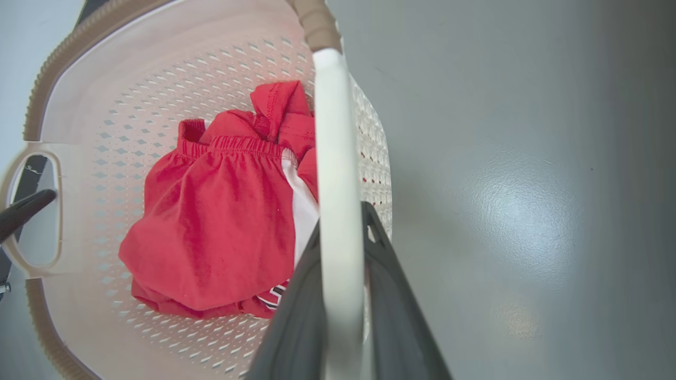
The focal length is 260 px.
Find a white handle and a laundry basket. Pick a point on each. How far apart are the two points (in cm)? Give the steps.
White handle: pixel (334, 114), depth ~ 7.3 cm
Laundry basket: pixel (162, 62), depth ~ 16.7 cm
Gap across the image ~ 13.2 cm
Depth gap = 16.7 - 7.3 = 9.4 cm
Distance = sqrt(gap across the image**2 + depth gap**2) = sqrt(13.2**2 + 9.4**2) = 16.2 cm
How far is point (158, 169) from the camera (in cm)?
23.5
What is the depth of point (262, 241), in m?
0.17
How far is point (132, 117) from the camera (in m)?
0.22
